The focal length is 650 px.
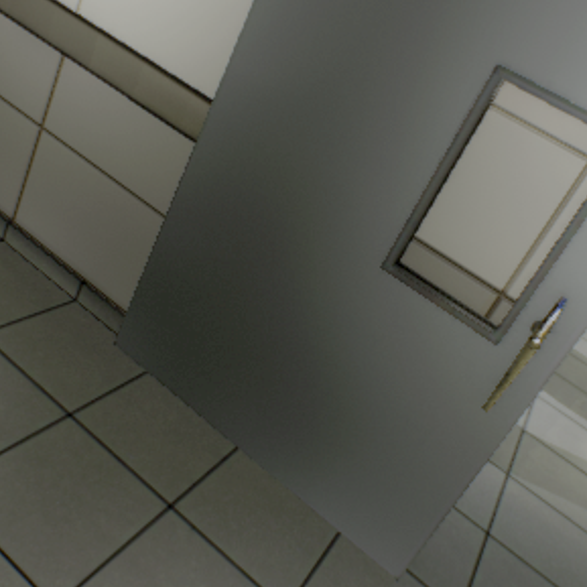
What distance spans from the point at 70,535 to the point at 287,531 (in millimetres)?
761

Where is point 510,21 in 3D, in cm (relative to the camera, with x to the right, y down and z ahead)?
(63, -79, 178)

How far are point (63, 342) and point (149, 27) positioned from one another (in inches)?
51.7

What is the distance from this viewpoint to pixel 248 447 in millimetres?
2640

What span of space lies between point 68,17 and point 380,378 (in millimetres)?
1882

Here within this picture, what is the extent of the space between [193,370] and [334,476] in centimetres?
69

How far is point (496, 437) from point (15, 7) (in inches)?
100.0

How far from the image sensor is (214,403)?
266cm

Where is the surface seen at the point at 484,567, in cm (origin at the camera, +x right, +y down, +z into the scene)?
(77, 108, 273)

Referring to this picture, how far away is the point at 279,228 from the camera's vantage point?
232 centimetres

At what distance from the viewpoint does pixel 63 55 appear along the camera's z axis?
267 cm

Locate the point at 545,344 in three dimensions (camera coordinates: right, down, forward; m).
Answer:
(0.77, 0.14, 1.99)

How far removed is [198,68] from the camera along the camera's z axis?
2.39m

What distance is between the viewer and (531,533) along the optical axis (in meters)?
3.03

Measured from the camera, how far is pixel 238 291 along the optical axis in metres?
2.47

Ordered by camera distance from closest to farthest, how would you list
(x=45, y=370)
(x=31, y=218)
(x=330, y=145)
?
(x=330, y=145)
(x=45, y=370)
(x=31, y=218)

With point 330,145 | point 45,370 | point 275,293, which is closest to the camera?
point 330,145

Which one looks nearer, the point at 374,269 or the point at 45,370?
the point at 374,269

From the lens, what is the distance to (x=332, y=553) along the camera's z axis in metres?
2.45

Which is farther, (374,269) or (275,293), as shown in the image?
(275,293)

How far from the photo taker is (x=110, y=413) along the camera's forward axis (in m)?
2.53

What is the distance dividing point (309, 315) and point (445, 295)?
0.50 meters

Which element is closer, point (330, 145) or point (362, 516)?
point (330, 145)
